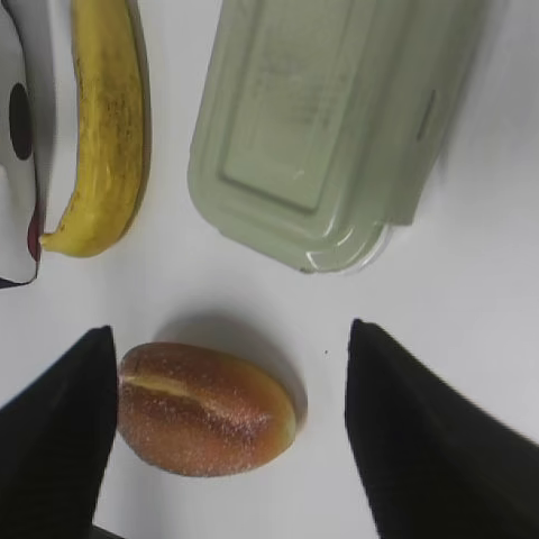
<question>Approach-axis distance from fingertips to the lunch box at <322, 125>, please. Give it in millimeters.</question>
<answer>Around 115 mm to go.</answer>
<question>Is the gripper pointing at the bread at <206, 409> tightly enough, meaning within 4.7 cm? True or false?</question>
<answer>False.</answer>
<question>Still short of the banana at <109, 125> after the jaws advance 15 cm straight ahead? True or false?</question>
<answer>True.</answer>
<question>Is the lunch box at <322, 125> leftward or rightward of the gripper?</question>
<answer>Right, judging by the image.</answer>
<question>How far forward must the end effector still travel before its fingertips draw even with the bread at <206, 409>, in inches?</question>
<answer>4.7 in ahead.</answer>
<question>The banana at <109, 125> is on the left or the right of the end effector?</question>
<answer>From what I can see, left.</answer>
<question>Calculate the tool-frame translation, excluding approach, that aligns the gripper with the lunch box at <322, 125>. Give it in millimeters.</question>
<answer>It's 39 mm right and 28 mm up in the gripper's frame.</answer>
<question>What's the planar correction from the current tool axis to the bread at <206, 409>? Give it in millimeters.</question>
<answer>The alignment correction needed for the bread at <206, 409> in the gripper frame is 10 mm left and 114 mm down.</answer>
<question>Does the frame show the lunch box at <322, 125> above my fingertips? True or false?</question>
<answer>True.</answer>
